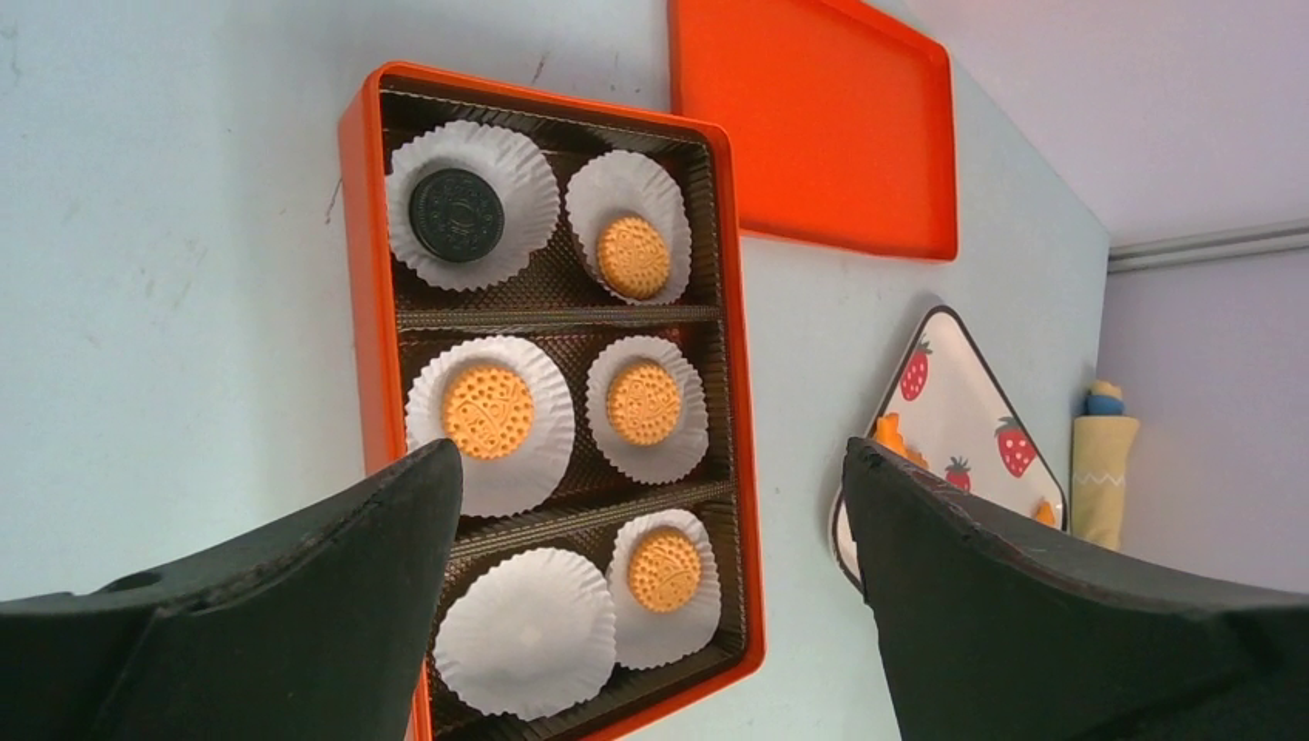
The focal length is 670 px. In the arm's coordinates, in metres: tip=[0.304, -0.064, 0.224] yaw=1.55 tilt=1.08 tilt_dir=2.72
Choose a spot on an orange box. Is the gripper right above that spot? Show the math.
Orange box: pixel (358, 278)
Going straight down, the gripper lands at: (391, 434)
Gap right in the image ≈ -0.022 m
Gap up in the image ≈ 0.070 m
Image right, in the arm's axes = (cos(yaw), sin(yaw)) = (cos(1.55), sin(1.55)) = (0.021, 1.000)
Image up, in the arm's axes = (-sin(yaw), cos(yaw)) = (-1.000, 0.021)
Move = gap right * image right + gap up * image up = -0.022 * (0.021, 1.000) + 0.070 * (-1.000, 0.021) = (-0.070, -0.021) m
New position = tip + move = (0.304, -0.064) + (-0.070, -0.021) = (0.234, -0.085) m
Length of the move = sqrt((-0.070)^2 + (-0.021)^2) = 0.073 m
Lined up (within 0.02 m)? 0.073 >= 0.02, so no
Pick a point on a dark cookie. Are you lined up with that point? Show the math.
Dark cookie: pixel (454, 213)
Going straight down, the gripper lands at: (391, 434)
Gap right in the image ≈ 0.023 m
Gap up in the image ≈ 0.109 m
Image right, in the arm's axes = (cos(yaw), sin(yaw)) = (cos(1.55), sin(1.55)) = (0.021, 1.000)
Image up, in the arm's axes = (-sin(yaw), cos(yaw)) = (-1.000, 0.021)
Move = gap right * image right + gap up * image up = 0.023 * (0.021, 1.000) + 0.109 * (-1.000, 0.021) = (-0.109, 0.025) m
New position = tip + move = (0.304, -0.064) + (-0.109, 0.025) = (0.195, -0.039) m
Length of the move = sqrt((-0.109)^2 + 0.025^2) = 0.112 m
Lined up (within 0.02 m)? 0.112 >= 0.02, so no
